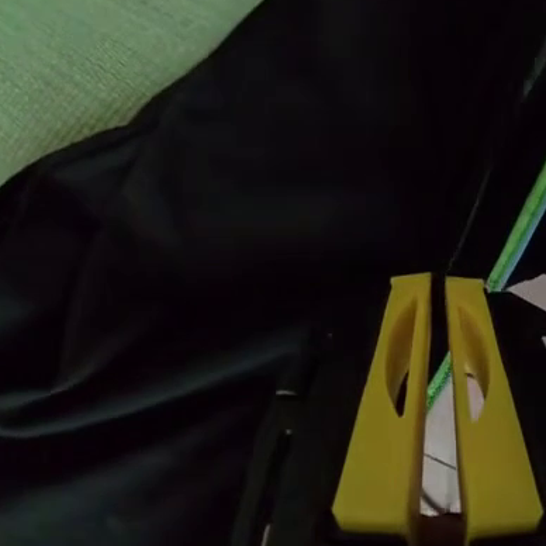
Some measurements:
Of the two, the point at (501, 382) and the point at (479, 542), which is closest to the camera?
point at (479, 542)
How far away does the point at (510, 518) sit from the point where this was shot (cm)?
4.9
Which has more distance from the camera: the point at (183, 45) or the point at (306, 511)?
point at (183, 45)
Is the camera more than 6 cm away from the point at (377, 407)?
Yes.
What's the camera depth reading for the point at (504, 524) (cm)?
4.9
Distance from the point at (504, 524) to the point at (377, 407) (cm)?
3.5
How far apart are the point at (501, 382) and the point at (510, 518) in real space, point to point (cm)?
3.2
